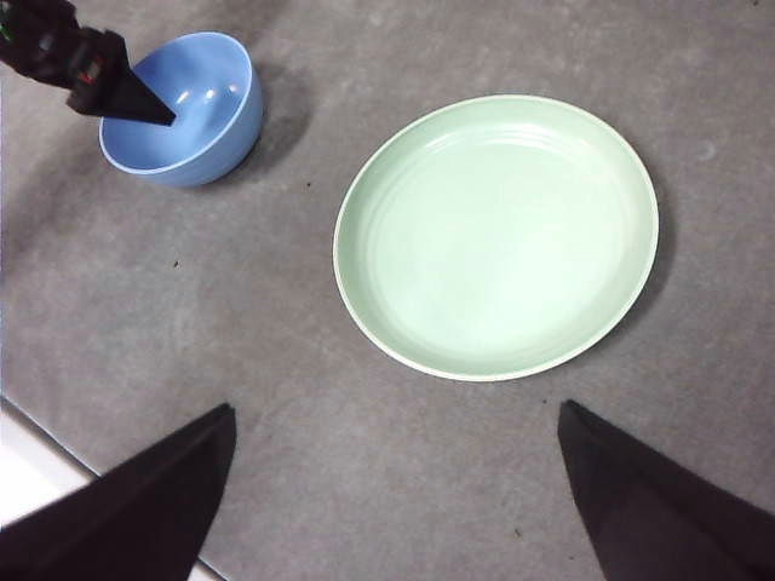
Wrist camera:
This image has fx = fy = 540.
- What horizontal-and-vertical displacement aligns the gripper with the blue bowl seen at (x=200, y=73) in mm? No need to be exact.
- left 171 mm / up 75 mm
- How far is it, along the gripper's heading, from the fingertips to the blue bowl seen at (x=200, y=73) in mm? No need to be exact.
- 409 mm
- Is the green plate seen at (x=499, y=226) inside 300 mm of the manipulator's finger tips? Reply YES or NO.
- YES
